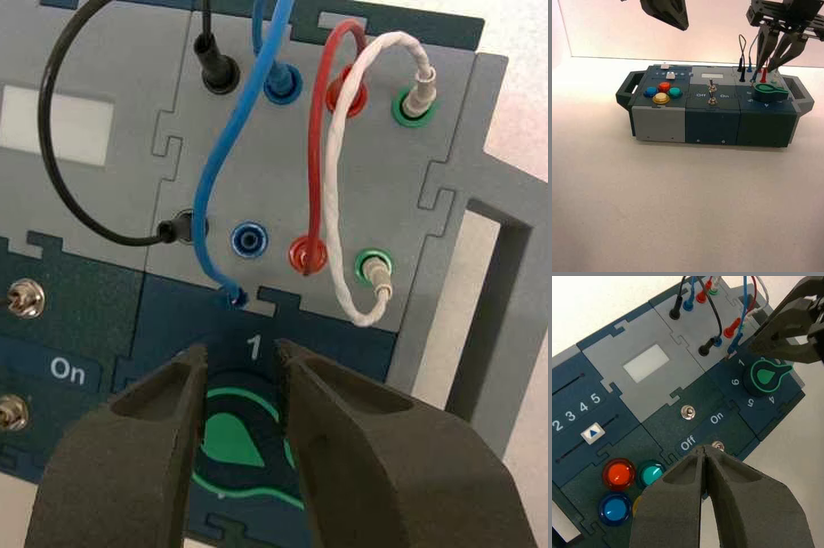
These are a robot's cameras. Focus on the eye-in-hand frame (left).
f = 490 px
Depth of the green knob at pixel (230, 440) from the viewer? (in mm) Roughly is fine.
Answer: About 174 mm.
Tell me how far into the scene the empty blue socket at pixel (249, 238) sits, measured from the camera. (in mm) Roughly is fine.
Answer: About 182 mm.
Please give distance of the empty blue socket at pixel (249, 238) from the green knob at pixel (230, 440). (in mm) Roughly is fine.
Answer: About 74 mm.
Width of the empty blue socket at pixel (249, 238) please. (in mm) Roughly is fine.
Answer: About 14 mm.
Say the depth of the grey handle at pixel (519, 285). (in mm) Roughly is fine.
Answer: About 166 mm.
